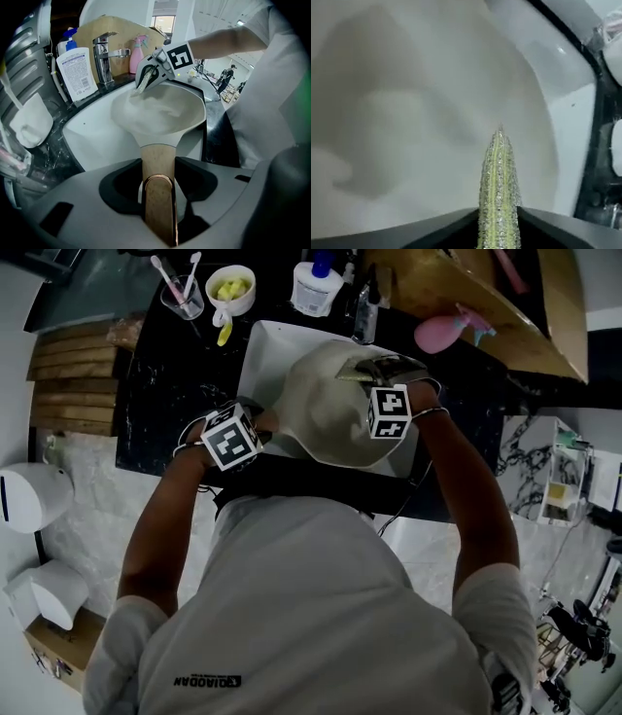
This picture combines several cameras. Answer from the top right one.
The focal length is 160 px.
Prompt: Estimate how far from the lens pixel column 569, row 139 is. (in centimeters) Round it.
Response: It's about 18 cm away.

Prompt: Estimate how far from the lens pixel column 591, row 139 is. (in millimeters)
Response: Roughly 151 mm from the viewpoint.

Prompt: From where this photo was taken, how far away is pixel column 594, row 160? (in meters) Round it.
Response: I'd say 0.13 m.

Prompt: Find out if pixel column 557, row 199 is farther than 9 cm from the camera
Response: Yes.

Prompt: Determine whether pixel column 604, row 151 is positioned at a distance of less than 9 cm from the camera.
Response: No.

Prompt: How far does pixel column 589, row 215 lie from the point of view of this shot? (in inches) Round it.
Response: Roughly 4 in.

